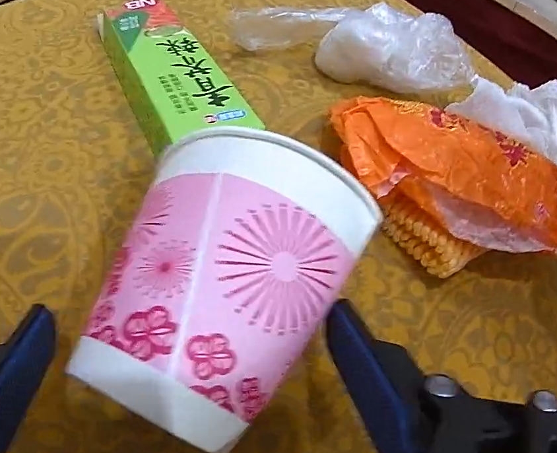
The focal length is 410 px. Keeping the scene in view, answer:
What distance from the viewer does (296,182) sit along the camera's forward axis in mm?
112

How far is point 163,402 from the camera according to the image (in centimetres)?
8.7

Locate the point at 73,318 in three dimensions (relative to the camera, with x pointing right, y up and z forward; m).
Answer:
(-0.073, -0.035, 0.132)

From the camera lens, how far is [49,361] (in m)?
0.10

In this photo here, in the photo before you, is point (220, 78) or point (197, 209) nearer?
point (197, 209)

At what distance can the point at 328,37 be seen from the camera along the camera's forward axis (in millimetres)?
212

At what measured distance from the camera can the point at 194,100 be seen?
163 mm

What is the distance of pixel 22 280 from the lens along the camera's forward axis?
0.441ft

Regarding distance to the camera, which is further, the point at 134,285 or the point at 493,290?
the point at 493,290

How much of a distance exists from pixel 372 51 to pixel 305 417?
17.6 cm

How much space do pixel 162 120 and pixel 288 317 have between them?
97 mm

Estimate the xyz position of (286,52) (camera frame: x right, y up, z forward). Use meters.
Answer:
(0.009, 0.114, 0.253)

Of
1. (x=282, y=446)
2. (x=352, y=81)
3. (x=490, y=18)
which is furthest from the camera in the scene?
(x=490, y=18)

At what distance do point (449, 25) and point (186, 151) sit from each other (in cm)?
20.0

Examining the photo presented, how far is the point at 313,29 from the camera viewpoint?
0.21 m

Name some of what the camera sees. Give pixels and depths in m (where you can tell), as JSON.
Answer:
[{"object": "orange plastic bag", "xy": [463, 175], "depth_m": 0.152}, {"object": "clear plastic bag", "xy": [384, 49]}, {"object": "green carton", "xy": [179, 76], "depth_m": 0.173}, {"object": "pink-and-white paper cup", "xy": [226, 280], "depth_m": 0.098}, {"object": "white paper towel", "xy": [529, 119], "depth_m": 0.222}]

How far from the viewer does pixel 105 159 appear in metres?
0.18

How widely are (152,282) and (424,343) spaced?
11.2 cm
